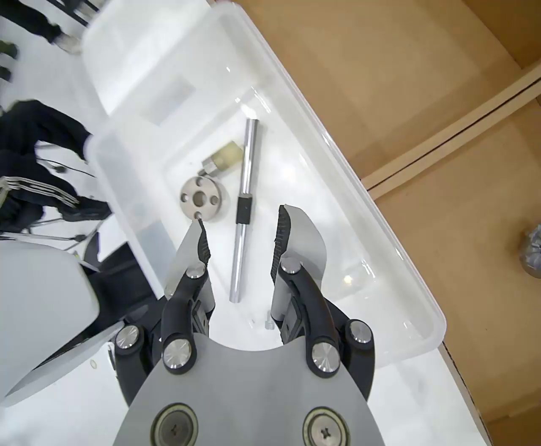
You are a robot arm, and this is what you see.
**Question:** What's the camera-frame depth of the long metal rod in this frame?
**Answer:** About 24.0 centimeters

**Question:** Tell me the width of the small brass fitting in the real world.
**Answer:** About 2.4 centimeters

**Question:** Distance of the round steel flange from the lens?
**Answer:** About 25.4 centimeters

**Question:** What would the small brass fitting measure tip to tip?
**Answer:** About 6.3 centimeters

